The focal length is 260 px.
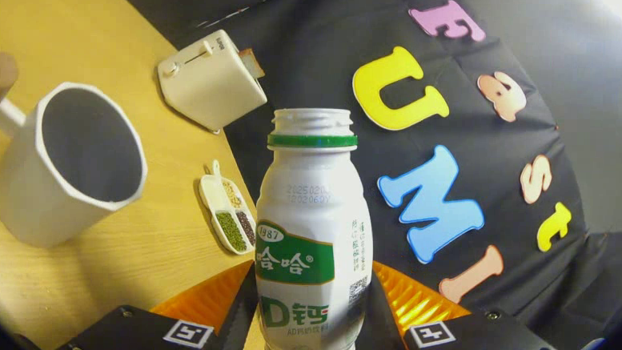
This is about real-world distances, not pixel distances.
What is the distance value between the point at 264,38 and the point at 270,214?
3.391 feet

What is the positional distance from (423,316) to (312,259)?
0.056m

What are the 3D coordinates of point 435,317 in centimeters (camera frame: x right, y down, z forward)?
(5.0, 6.8, 8.4)

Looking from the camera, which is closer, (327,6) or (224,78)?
(224,78)

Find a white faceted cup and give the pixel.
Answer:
[64,163]

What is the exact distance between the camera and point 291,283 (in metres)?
0.107

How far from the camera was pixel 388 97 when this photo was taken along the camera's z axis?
2.811ft

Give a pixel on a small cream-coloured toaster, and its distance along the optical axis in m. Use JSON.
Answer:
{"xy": [210, 79], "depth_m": 0.474}

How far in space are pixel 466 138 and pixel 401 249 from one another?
0.505 metres

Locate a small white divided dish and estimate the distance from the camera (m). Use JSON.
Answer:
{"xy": [228, 211], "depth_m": 0.457}

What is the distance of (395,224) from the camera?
31.35 inches

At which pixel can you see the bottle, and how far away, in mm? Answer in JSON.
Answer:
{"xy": [314, 239], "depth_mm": 103}

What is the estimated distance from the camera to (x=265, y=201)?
0.113 meters

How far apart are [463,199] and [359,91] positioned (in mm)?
565

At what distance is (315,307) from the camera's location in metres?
0.107

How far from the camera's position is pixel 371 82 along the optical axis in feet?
2.843

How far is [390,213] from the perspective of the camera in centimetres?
80.2

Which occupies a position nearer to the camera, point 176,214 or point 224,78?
point 176,214

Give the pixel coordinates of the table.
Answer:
[60, 15]

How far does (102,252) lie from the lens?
167 mm

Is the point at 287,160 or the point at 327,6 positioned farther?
the point at 327,6

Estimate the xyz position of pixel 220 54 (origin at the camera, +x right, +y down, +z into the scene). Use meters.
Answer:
(-0.185, -0.279, 0.457)
